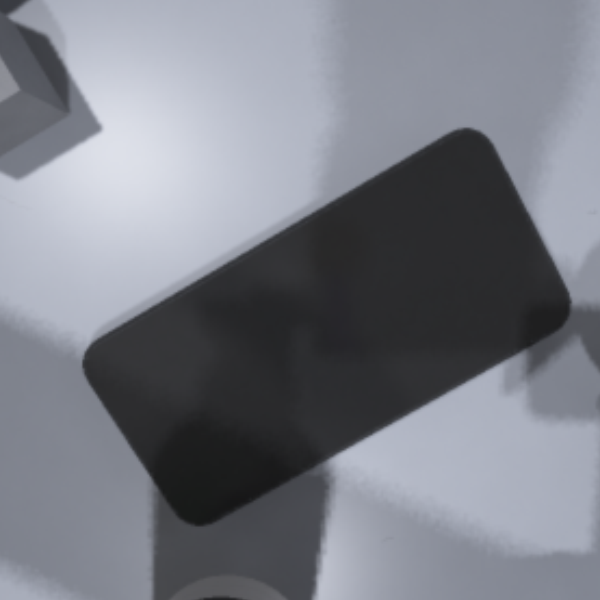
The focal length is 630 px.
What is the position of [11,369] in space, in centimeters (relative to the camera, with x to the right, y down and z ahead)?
(-10.1, 2.6, 22.9)

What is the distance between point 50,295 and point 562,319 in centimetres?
17.7

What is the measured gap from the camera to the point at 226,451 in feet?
0.72

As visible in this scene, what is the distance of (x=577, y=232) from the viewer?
0.704 feet

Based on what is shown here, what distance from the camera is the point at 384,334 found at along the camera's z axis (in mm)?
213

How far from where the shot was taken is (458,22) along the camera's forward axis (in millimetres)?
212

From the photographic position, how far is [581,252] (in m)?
0.21

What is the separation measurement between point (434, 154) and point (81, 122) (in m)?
0.12

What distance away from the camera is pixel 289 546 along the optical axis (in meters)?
0.23

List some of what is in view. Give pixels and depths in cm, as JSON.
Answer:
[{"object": "phone", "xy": [330, 330], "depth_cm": 21.4}]

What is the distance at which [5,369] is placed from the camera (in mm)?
229

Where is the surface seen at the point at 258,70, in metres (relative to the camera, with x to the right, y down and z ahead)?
(-0.013, -0.075, 0.217)

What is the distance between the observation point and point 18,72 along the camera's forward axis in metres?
0.20
